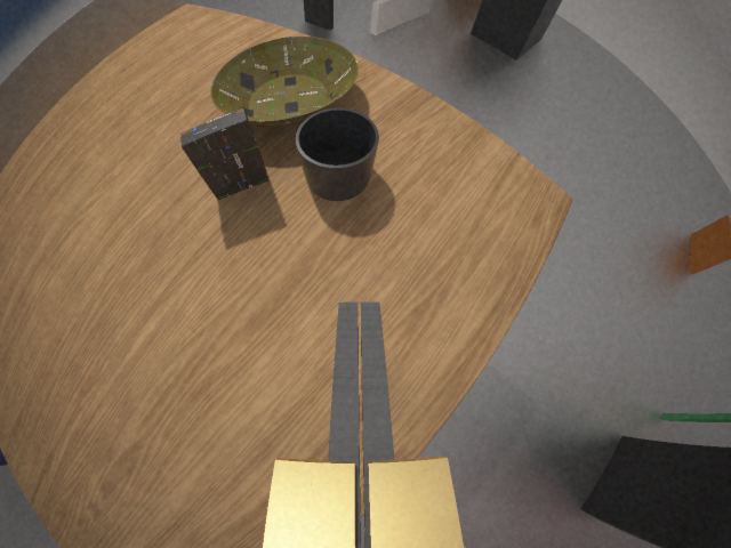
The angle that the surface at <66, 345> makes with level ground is 0°.
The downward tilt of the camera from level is 73°.
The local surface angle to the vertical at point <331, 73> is 42°.
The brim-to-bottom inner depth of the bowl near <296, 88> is 47 millimeters.
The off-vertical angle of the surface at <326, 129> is 3°.
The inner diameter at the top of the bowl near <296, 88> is 185 millimeters.
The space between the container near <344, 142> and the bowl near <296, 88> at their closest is 16 millimeters.
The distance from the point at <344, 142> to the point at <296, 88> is 135 millimeters.
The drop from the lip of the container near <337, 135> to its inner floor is 60 millimeters.
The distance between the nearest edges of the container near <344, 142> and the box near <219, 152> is 38 millimeters.
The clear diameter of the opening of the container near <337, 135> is 73 millimeters.
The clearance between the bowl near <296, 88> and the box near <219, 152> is 27 millimeters.
